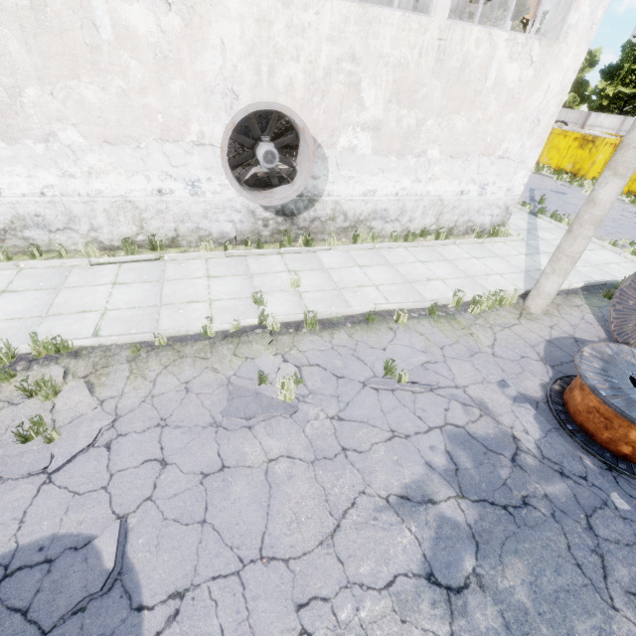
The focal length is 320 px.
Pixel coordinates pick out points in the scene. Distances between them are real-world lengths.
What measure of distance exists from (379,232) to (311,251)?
260cm

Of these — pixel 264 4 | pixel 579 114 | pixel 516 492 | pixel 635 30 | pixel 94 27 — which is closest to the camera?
pixel 516 492

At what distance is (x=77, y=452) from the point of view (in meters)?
4.02

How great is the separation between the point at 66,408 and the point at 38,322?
2.42 metres

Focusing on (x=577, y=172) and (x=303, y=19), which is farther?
(x=577, y=172)

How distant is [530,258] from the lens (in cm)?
1036

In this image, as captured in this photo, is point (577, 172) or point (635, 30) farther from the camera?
point (635, 30)

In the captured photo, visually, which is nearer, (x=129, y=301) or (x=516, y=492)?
(x=516, y=492)

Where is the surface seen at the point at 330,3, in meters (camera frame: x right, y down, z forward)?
(0.26, -6.56, 6.63)

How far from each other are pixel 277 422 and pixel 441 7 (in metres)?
9.61

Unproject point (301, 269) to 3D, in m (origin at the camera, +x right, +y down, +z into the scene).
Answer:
(-0.43, -1.27, 8.39)

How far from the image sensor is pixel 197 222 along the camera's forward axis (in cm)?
847

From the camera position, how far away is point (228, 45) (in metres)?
6.54

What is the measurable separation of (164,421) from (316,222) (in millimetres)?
6932

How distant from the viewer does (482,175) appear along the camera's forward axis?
10242 mm

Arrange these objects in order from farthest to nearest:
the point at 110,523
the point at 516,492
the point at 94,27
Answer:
the point at 94,27, the point at 516,492, the point at 110,523

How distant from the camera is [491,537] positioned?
3.74 m

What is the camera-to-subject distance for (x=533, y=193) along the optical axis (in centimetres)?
1762

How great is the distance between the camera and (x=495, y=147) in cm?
978

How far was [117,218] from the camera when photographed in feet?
25.7

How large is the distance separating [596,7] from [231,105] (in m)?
9.79

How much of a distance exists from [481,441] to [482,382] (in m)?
1.31

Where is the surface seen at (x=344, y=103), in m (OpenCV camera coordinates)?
(0.65, -5.27, 7.83)
